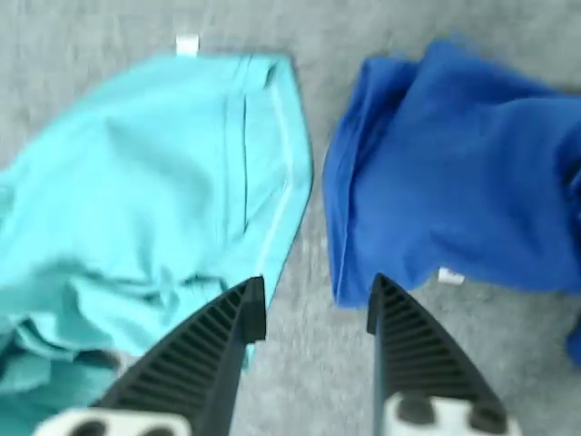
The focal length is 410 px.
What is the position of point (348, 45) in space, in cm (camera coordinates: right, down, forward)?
(3.2, -8.3, 20.4)

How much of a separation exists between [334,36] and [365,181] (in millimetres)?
74

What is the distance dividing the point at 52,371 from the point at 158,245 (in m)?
0.106

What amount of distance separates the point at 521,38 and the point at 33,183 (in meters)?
0.265

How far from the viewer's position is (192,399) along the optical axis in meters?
0.083

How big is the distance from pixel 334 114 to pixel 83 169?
0.137 meters

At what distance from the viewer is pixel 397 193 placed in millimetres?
217

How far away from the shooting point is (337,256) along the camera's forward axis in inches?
9.12

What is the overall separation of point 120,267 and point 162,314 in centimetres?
3.7

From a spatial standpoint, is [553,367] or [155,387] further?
[553,367]

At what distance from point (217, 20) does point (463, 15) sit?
4.65 inches

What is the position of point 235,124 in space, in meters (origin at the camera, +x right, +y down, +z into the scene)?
(-0.025, -0.047, 0.218)

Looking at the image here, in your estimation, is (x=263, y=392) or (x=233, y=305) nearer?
(x=233, y=305)

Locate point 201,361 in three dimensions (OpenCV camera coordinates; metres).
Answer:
(-0.019, 0.033, 0.094)

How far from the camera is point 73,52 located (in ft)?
0.686

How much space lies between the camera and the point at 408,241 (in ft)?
0.721

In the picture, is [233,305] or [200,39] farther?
[200,39]

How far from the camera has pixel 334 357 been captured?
0.260 m

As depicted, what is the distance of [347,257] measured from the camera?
0.754 ft

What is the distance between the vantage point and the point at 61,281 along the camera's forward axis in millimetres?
240

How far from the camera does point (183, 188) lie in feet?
0.728
